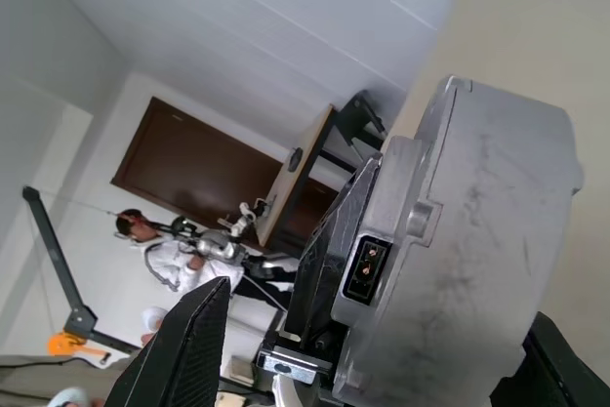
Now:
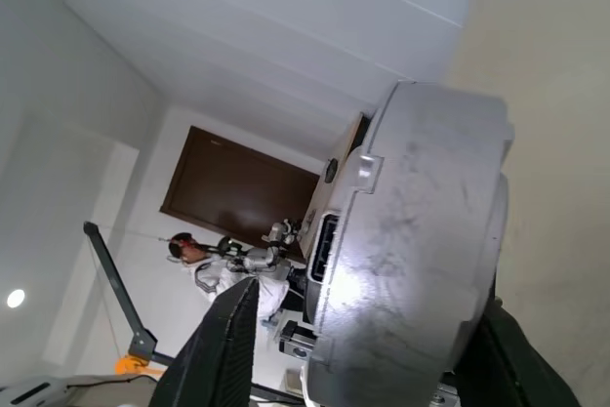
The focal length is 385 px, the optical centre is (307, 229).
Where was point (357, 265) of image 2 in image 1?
moved
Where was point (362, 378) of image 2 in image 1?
moved
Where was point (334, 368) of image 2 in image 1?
moved
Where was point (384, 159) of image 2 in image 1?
moved
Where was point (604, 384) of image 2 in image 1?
hidden
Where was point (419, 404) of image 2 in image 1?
moved
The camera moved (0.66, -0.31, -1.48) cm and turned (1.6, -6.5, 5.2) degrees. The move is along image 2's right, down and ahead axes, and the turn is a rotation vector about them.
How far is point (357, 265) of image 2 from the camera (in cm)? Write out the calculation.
Match in image 1: it moved, so can't triangulate
Depth ≈ 7.7 cm
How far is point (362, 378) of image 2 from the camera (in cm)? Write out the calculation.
Match in image 1: it moved, so can't triangulate
Depth ≈ 8.0 cm
